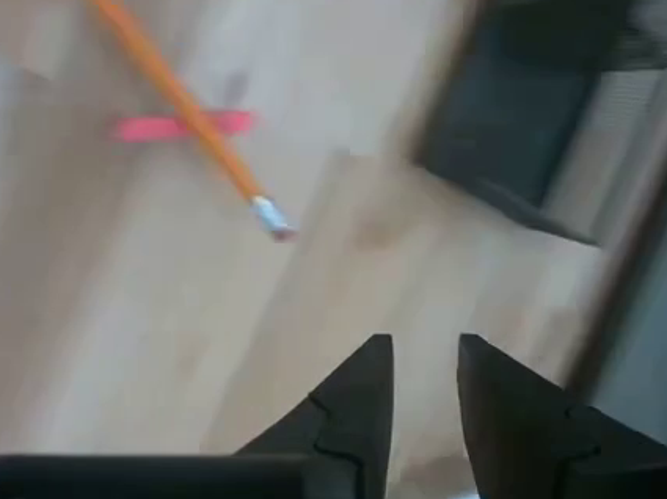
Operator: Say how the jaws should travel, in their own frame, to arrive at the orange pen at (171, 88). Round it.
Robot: The gripper should go 0.09 m left, 0.05 m up and 0.10 m forward.
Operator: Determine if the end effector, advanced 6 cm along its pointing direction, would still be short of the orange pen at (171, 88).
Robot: yes
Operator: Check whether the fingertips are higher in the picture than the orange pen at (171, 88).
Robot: No.
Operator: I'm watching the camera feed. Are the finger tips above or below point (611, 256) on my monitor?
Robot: In the picture, the finger tips are below point (611, 256).
